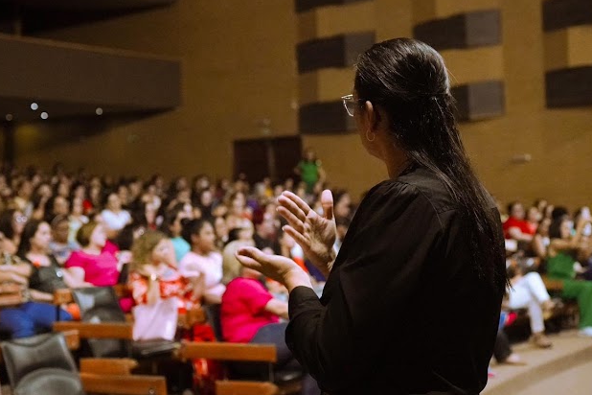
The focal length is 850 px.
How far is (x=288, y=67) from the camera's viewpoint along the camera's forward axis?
46.3ft

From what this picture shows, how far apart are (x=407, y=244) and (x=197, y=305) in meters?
3.94

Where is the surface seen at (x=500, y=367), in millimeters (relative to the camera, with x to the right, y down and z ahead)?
(1357, 1129, 5631)

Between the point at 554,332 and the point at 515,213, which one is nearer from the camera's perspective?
the point at 554,332

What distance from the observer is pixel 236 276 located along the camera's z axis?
187 inches

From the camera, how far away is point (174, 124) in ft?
50.9

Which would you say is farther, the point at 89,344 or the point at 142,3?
the point at 142,3

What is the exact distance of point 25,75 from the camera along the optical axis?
13.1 m

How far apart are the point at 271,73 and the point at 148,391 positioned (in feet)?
35.6

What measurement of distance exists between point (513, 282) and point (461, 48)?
6004 mm

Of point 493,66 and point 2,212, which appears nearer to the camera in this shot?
point 2,212

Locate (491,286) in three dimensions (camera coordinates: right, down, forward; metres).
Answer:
(0.31, 0.14, 1.32)

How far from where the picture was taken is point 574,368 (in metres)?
6.11

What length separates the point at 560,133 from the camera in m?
11.5

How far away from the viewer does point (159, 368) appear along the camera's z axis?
4.98m

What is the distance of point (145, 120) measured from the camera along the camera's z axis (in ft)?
52.0

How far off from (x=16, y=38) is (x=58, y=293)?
9.47 metres

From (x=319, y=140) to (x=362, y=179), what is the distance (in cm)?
101

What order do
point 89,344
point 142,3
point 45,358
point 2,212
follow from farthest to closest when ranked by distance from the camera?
point 142,3 → point 2,212 → point 89,344 → point 45,358

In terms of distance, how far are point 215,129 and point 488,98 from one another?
17.1 feet

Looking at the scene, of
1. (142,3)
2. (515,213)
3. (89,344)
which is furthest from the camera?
(142,3)

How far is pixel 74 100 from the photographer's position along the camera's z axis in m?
13.8

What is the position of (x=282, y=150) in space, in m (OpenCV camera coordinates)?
(-0.23, -0.80, 14.25)
